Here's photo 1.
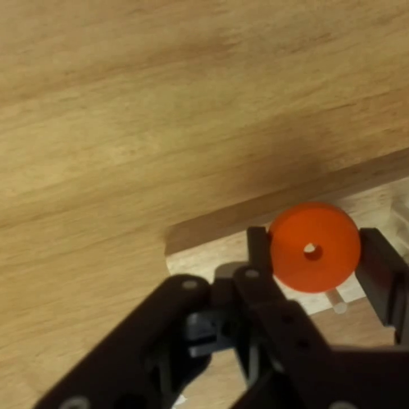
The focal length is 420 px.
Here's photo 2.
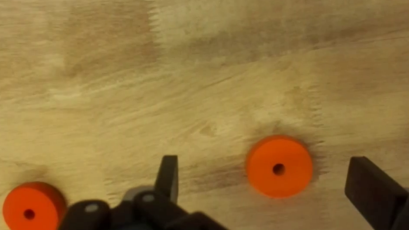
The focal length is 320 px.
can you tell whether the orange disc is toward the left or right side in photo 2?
right
